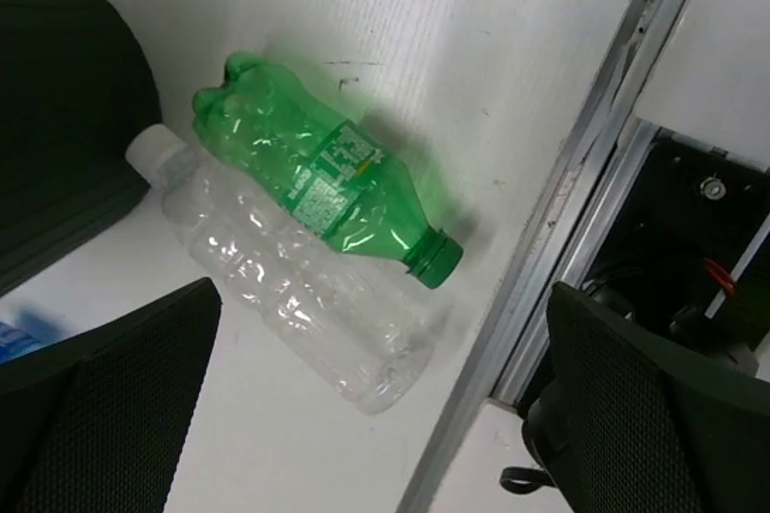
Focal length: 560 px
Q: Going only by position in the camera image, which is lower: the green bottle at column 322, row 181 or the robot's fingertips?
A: the robot's fingertips
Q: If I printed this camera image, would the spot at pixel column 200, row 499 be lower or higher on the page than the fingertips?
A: lower
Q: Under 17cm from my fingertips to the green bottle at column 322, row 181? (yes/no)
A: yes
